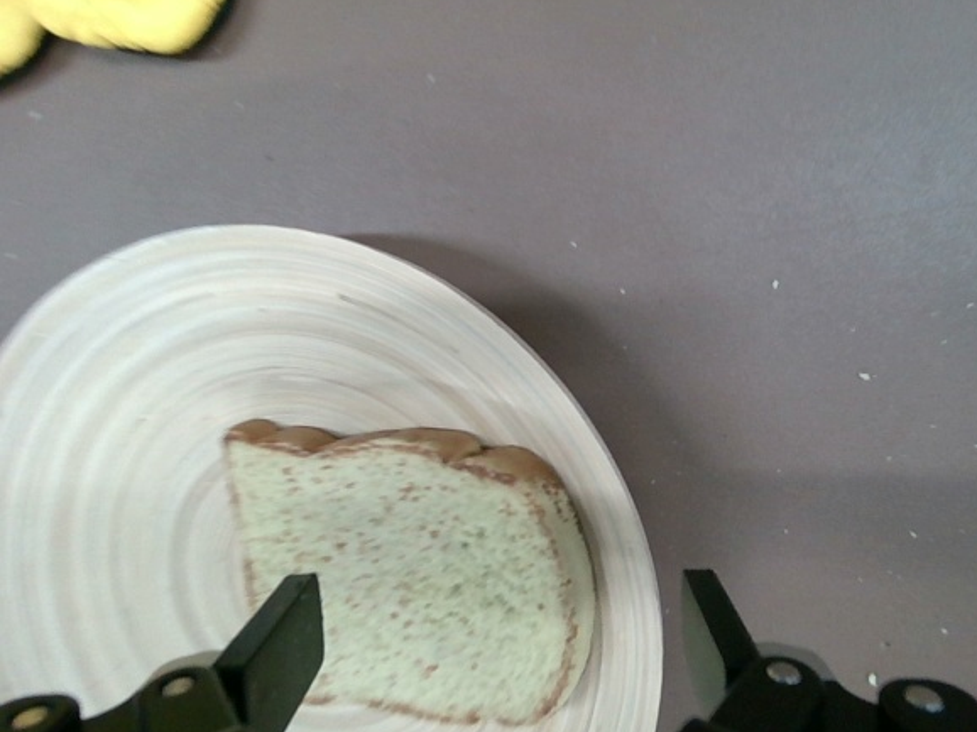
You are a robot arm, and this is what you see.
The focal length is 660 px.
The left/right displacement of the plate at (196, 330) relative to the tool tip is 0.121 m left.
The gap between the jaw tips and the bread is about 0.062 m.
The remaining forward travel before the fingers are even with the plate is 0.093 m.
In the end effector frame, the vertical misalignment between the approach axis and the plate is 0.057 m up.
